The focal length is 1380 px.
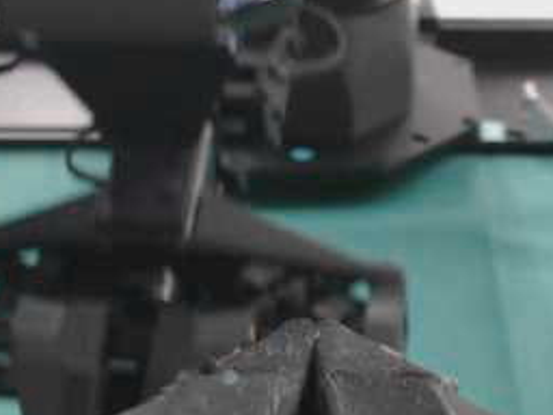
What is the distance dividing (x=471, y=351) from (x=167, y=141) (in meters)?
0.242

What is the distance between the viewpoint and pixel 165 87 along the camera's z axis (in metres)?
0.319

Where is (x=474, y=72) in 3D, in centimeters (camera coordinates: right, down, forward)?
(10.9, -7.4, 76.2)

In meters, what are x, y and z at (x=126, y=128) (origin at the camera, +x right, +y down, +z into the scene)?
(-0.037, -0.019, 0.338)

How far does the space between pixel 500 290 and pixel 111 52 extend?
319 mm

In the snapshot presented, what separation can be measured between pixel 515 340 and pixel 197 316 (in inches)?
10.00

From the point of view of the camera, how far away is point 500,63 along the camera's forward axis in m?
0.777

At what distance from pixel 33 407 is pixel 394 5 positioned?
383 mm

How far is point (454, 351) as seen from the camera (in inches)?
21.62

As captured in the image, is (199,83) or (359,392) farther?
(199,83)

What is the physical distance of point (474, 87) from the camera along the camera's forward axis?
2.379ft

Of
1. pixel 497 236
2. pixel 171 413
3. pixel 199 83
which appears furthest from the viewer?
pixel 497 236

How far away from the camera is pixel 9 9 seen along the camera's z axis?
302mm

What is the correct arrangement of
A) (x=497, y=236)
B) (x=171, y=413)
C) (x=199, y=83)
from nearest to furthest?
(x=171, y=413) < (x=199, y=83) < (x=497, y=236)

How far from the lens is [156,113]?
1.084 feet

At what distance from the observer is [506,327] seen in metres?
0.564

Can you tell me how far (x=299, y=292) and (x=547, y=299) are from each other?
255mm

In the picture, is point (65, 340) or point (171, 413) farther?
point (65, 340)

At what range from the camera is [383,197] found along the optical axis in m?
0.649

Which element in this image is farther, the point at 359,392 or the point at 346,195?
the point at 346,195

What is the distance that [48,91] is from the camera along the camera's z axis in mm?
728

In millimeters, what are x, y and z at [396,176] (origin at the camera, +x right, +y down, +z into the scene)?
(57, -15, 660)

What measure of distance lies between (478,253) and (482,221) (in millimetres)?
26
